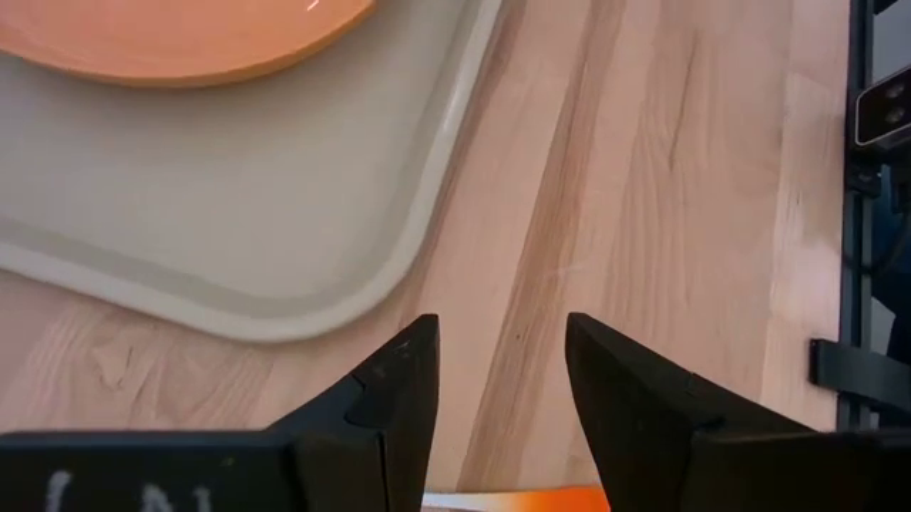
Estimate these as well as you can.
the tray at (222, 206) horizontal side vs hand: left
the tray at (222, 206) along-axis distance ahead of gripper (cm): 11.8
